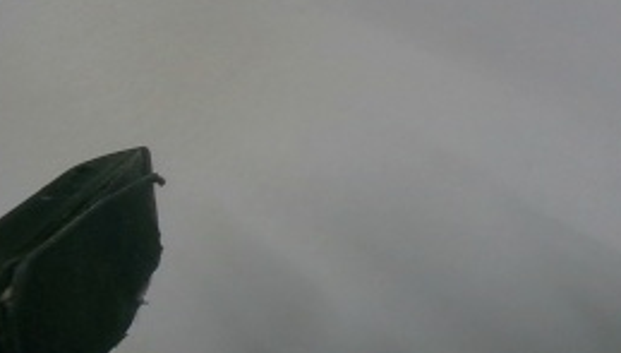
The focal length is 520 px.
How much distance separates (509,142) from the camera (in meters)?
0.18

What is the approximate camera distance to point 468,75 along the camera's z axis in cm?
20.1

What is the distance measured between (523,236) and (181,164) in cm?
12.0

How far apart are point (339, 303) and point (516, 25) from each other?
0.15 metres

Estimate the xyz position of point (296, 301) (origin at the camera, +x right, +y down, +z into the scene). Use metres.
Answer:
(-0.004, 0.036, 0.153)

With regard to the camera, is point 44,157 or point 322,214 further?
point 44,157

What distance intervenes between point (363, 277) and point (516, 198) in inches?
2.21

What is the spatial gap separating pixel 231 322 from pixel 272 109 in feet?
0.28

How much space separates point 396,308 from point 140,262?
0.09 metres

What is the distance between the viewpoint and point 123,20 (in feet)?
0.84

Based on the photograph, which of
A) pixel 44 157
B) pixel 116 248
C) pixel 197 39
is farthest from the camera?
pixel 197 39

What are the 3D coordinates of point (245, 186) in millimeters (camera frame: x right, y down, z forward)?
(-22, 3, 182)

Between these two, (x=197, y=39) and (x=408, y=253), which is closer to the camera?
(x=408, y=253)

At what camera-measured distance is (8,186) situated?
0.647 ft

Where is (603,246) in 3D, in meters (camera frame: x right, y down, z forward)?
(0.087, 0.021, 0.149)

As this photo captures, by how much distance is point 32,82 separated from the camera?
9.19 inches

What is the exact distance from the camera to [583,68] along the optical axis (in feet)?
0.64

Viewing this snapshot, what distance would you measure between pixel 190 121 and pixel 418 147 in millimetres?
88

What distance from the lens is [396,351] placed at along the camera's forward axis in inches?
5.51

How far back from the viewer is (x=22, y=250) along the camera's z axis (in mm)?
63

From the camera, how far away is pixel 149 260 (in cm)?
8.6

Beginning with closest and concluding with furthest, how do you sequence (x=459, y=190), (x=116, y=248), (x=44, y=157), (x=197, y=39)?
(x=116, y=248)
(x=459, y=190)
(x=44, y=157)
(x=197, y=39)

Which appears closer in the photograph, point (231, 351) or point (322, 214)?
point (231, 351)
